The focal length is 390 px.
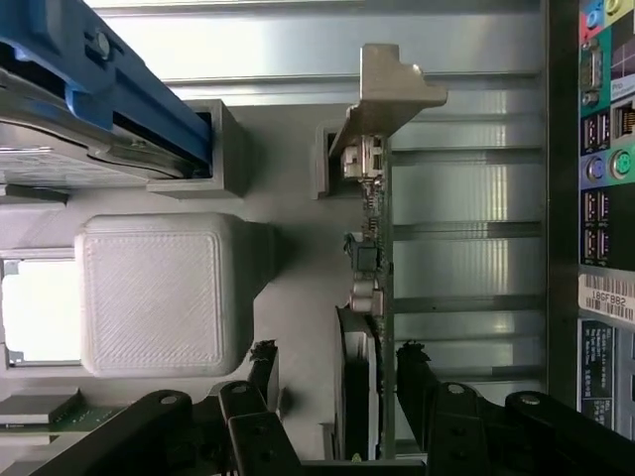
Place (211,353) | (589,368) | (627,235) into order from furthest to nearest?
(589,368)
(627,235)
(211,353)

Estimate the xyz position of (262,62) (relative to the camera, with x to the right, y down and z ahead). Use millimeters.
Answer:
(-29, -95, 206)

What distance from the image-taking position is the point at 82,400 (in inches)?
8.08

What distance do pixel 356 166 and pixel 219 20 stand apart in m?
0.133

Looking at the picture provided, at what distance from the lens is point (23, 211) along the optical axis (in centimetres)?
20.3

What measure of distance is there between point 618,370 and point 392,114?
0.192 meters

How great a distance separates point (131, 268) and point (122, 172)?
0.089 metres

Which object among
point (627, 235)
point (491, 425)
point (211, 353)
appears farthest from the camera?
point (627, 235)

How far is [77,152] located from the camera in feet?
0.340

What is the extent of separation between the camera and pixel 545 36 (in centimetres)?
19.1

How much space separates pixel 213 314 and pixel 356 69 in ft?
0.583

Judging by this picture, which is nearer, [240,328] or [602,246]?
[240,328]

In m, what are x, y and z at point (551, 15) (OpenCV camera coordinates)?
(0.114, -0.111, 0.188)

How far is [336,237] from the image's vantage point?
205 mm

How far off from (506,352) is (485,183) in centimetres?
9.2

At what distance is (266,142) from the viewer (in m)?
0.203

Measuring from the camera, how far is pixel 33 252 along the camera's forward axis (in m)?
0.191

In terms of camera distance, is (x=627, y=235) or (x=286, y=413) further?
(x=286, y=413)

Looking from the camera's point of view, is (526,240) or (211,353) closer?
(211,353)

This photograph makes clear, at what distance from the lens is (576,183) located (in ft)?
0.627

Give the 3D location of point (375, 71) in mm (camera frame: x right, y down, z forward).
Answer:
(13, -36, 83)

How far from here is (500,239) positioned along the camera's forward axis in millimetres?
207

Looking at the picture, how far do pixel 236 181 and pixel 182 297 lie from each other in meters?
0.126
